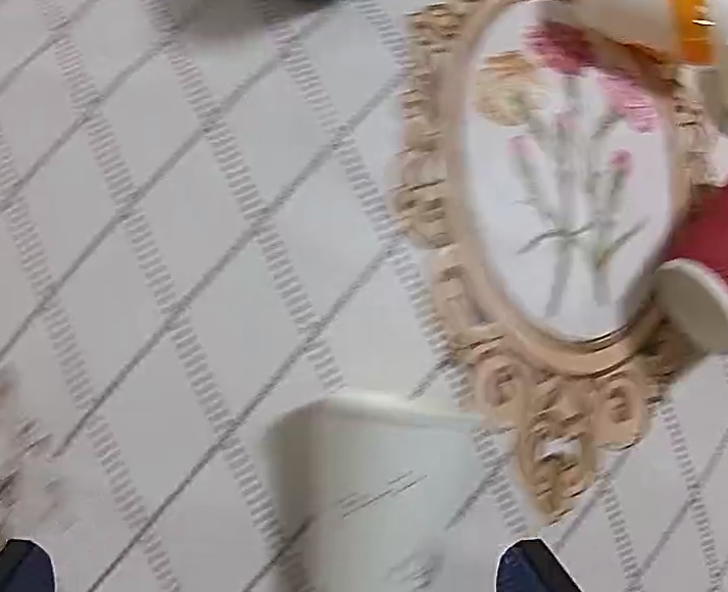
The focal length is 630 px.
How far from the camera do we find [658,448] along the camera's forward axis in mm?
331

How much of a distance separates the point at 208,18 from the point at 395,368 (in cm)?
22.8

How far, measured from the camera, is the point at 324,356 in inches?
12.21

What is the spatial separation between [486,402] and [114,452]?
0.627ft

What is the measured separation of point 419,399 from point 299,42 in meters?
0.211

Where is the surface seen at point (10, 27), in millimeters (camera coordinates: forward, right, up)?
(319, -210, 175)

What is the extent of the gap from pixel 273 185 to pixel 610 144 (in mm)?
208

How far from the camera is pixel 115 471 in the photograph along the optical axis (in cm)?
28.2

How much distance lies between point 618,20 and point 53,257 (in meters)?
0.357

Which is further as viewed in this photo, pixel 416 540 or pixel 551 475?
pixel 551 475

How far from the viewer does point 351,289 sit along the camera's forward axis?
0.319 m

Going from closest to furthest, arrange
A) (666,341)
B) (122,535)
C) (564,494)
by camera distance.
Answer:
1. (122,535)
2. (564,494)
3. (666,341)

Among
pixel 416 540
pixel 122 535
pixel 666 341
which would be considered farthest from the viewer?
pixel 666 341

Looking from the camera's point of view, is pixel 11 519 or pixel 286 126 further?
pixel 286 126

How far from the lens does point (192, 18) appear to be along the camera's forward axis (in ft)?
1.102

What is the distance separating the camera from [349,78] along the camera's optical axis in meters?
0.342

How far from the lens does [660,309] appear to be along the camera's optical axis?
1.138 ft

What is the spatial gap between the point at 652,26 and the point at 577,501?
285mm

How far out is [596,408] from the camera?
1.078ft

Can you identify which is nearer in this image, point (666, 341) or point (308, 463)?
point (308, 463)

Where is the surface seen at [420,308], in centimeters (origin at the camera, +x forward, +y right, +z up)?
(32.3, 2.9, -0.6)

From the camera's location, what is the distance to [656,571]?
1.041 feet

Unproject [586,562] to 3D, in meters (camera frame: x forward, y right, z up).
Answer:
(0.312, 0.129, -0.143)
